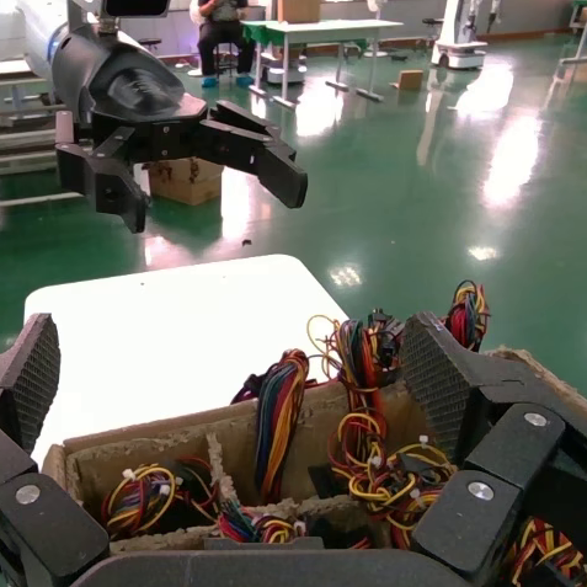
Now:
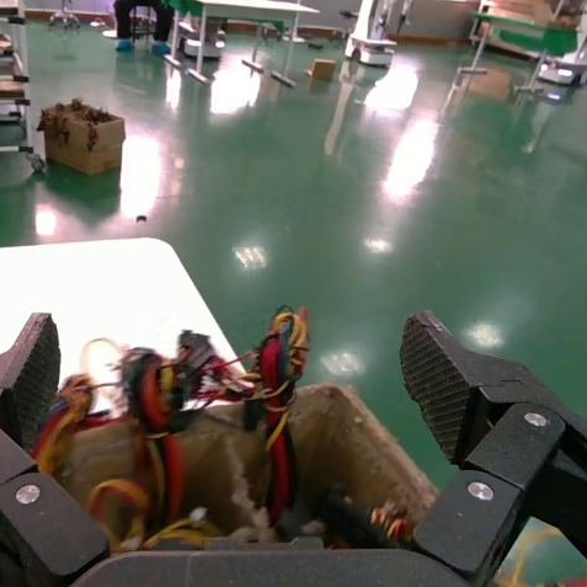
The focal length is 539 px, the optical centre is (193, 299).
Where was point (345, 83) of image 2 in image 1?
[434, 90]
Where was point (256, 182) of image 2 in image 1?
[354, 198]
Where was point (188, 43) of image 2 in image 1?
[271, 72]
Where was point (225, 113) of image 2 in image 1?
[314, 135]
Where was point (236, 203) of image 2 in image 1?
[337, 220]
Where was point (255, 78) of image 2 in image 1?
[340, 97]
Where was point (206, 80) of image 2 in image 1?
[291, 105]
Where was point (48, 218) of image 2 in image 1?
[158, 249]
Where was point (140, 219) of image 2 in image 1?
[246, 243]
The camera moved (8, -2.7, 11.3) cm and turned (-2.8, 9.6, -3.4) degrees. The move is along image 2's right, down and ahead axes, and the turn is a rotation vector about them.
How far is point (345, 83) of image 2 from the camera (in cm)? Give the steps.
In image 1: (434, 90)
Lens distortion: small
With the camera's turn undone = (434, 90) rotated by (2.8, -9.6, 3.4) degrees = (348, 84)
Shift in x = 348 - 345 = 3 px, too small to triangulate
Depth ≈ 531.1 cm
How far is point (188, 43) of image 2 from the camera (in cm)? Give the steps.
In image 1: (271, 72)
Lens distortion: small
With the camera's turn undone = (271, 72) rotated by (2.8, -9.6, 3.4) degrees = (195, 46)
Shift in x = 195 - 188 = 7 px, too small to triangulate
Depth ≈ 553.5 cm
